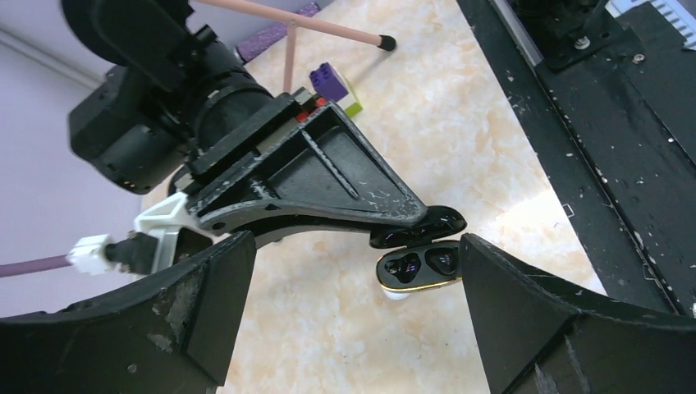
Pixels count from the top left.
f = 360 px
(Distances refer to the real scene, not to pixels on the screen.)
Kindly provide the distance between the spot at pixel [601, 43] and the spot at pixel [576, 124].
About 0.088 metres
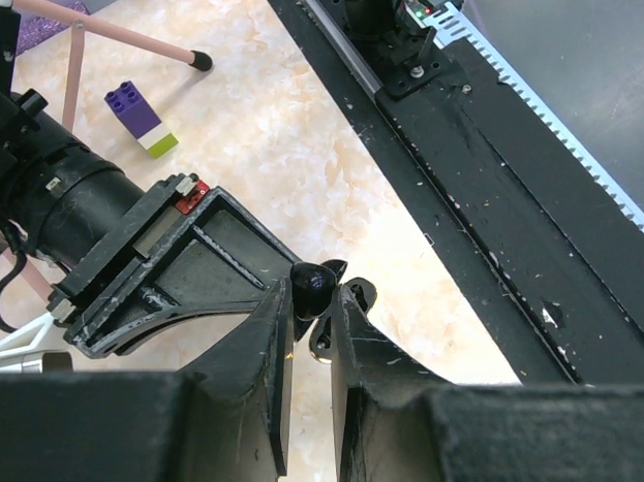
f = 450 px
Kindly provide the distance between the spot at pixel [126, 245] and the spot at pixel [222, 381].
About 0.158 metres
